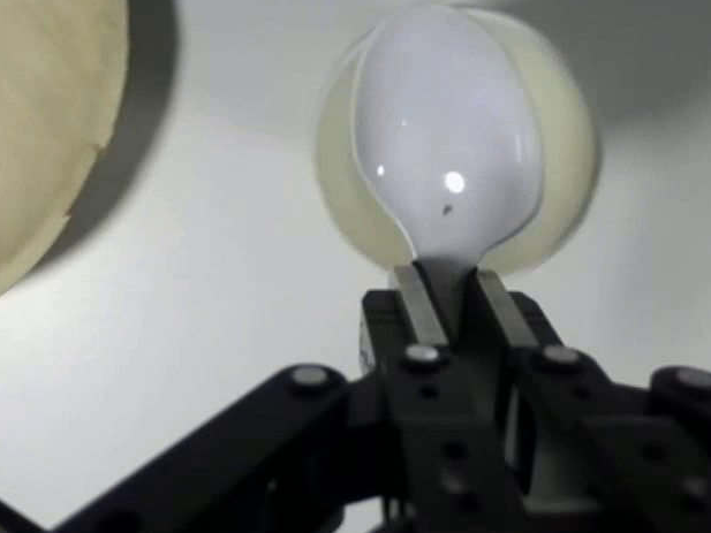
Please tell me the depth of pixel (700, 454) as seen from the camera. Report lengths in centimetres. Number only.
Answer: 10.0
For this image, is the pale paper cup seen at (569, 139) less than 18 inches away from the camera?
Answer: Yes.
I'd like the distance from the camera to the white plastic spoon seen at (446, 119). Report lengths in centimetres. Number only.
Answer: 17.1
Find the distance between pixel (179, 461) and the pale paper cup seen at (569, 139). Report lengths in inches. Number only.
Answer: 5.8
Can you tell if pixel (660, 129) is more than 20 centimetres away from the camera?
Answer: Yes.
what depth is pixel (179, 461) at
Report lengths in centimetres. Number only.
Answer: 10.1
